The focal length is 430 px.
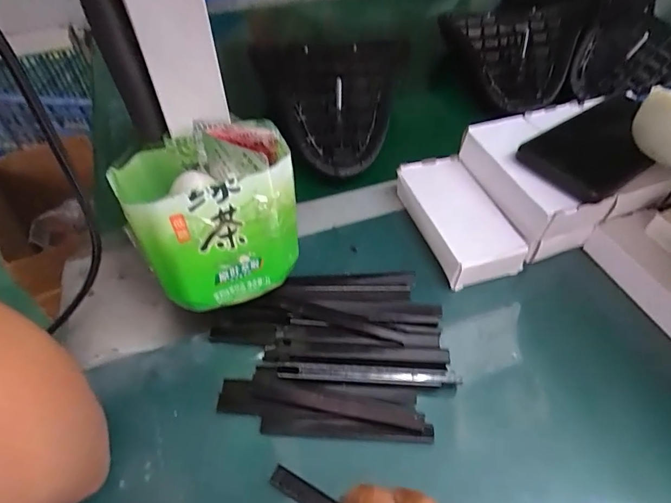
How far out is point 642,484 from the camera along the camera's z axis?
1.215 ft

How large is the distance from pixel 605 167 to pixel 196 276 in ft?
1.240

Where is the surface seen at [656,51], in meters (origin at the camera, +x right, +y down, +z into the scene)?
(0.404, -0.252, 0.547)

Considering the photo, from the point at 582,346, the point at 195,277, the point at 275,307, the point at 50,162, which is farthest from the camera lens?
the point at 50,162

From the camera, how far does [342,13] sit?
0.961 meters

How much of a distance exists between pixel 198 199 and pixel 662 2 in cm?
130.5

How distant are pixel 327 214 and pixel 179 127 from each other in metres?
0.173

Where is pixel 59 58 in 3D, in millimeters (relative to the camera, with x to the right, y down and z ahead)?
(-724, -506, 1139)

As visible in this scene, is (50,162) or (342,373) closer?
(342,373)

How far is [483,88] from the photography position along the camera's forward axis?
1.888 ft

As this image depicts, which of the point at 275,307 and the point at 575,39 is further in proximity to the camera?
the point at 575,39

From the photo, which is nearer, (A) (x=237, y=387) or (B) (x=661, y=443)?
(A) (x=237, y=387)

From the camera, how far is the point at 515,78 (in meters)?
0.579

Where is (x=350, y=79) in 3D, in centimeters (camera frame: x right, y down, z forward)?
(1.7, -19.4, 48.8)

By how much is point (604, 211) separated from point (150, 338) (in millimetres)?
374

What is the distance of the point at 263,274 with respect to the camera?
29.5cm

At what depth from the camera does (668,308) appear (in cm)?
32.7

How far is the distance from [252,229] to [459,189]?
0.727 feet

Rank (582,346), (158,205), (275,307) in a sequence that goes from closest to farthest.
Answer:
(158,205) → (275,307) → (582,346)

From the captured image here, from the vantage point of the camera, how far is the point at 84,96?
45.86 inches

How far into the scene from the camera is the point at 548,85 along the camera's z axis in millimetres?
547

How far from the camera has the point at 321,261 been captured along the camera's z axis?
37.1 centimetres

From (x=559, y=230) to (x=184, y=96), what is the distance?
0.299m
